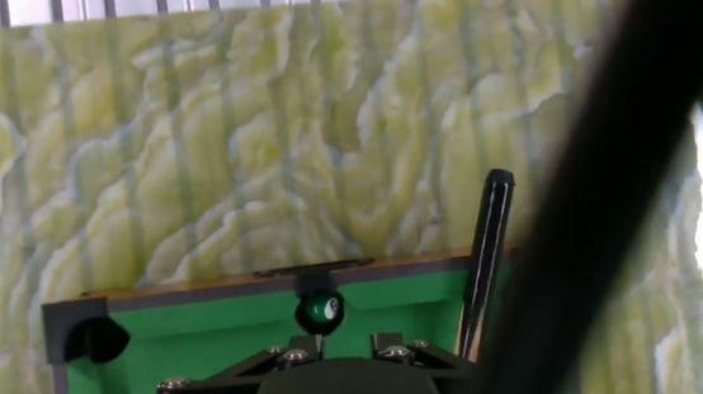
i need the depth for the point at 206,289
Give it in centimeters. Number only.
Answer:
38.0
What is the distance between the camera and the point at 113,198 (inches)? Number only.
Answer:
17.5
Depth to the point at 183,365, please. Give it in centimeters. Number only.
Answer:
39.4
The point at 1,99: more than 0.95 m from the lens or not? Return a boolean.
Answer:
False
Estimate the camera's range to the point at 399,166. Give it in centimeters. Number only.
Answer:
46.6
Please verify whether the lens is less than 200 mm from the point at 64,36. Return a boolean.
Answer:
False
